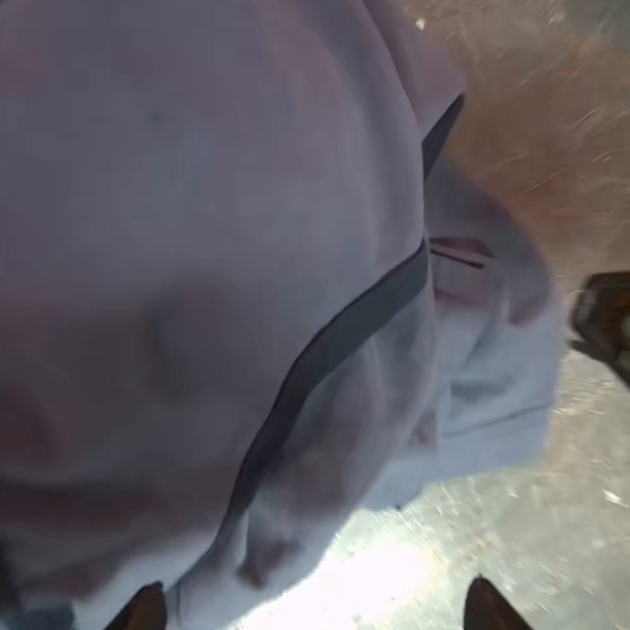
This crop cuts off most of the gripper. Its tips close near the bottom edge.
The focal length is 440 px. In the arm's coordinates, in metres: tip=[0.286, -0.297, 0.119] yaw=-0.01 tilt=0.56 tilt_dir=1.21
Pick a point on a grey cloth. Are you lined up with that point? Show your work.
Grey cloth: pixel (129, 319)
Going straight down, the gripper lands at: (283, 526)
Gap right in the picture ≈ -0.044 m
Gap up in the picture ≈ 0.059 m
Picture right, in the arm's axes = (cos(yaw), sin(yaw)) = (cos(-0.01), sin(-0.01)) = (1.000, -0.010)
Picture up, in the arm's axes = (-sin(yaw), cos(yaw)) = (0.010, 1.000)
Move = gap right * picture right + gap up * picture up = -0.044 * (1.000, -0.010) + 0.059 * (0.010, 1.000) = (-0.043, 0.059) m
New position = tip + move = (0.286, -0.297) + (-0.043, 0.059) = (0.243, -0.238) m
Length of the move = sqrt((-0.043)^2 + 0.059^2) = 0.073 m
Lined up (within 0.02 m)? 0.073 >= 0.02, so no
